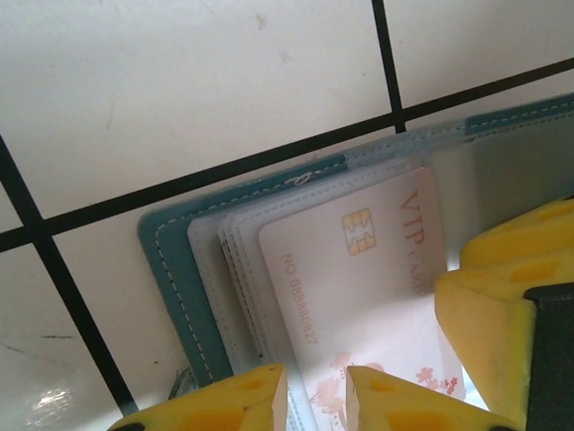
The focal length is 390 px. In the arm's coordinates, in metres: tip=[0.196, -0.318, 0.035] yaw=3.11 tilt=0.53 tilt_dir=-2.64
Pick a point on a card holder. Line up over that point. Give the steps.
Card holder: pixel (172, 269)
Going straight down, the gripper lands at: (294, 359)
Error right in the picture ≈ -0.029 m
Error up in the picture ≈ 0.026 m
Picture right, in the arm's axes = (cos(yaw), sin(yaw)) = (cos(3.11), sin(3.11)) = (-1.000, 0.032)
Picture up, in the arm's axes = (-sin(yaw), cos(yaw)) = (-0.032, -1.000)
Move = error right × picture right + error up × picture up = -0.029 × (-1.000, 0.032) + 0.026 × (-0.032, -1.000) = (0.028, -0.027) m
New position = tip + move = (0.196, -0.318) + (0.028, -0.027) = (0.224, -0.345) m
Distance to move = √(0.028² + (-0.027)²) = 0.039 m
Lined up before moving (within 0.02 m)? 0.039 ≥ 0.02, so no
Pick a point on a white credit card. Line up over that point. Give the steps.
White credit card: pixel (363, 288)
Going straight down, the gripper lands at: (294, 359)
Error right in the picture ≈ 0.020 m
Error up in the picture ≈ 0.017 m
Picture right, in the arm's axes = (cos(yaw), sin(yaw)) = (cos(3.11), sin(3.11)) = (-1.000, 0.032)
Picture up, in the arm's axes = (-sin(yaw), cos(yaw)) = (-0.032, -1.000)
Move = error right × picture right + error up × picture up = 0.020 × (-1.000, 0.032) + 0.017 × (-0.032, -1.000) = (-0.021, -0.016) m
New position = tip + move = (0.196, -0.318) + (-0.021, -0.016) = (0.175, -0.334) m
Distance to move = √((-0.021)² + (-0.016)²) = 0.026 m
Lined up before moving (within 0.02 m)? 0.026 ≥ 0.02, so no
